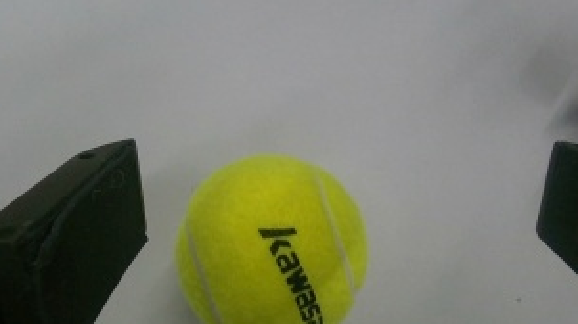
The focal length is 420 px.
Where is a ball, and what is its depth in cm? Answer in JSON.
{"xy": [270, 255], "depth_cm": 11.6}
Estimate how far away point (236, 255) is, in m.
0.116
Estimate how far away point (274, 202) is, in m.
0.121
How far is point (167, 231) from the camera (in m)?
0.173
